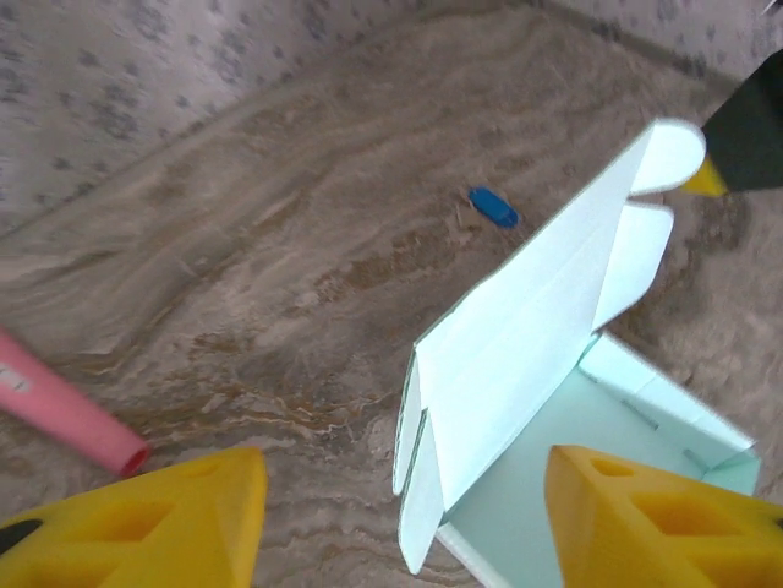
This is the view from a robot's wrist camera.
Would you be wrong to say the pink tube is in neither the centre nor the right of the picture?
no
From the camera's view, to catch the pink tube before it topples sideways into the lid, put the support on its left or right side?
right
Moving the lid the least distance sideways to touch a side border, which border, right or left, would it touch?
right
